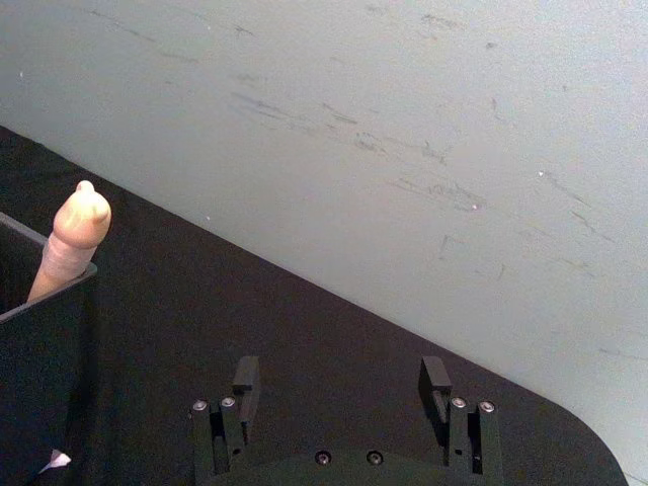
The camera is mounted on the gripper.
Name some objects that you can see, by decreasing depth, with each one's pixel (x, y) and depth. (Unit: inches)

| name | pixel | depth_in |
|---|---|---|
| small white scrap | [58, 459] | 8.9 |
| black plastic bin | [39, 348] | 6.1 |

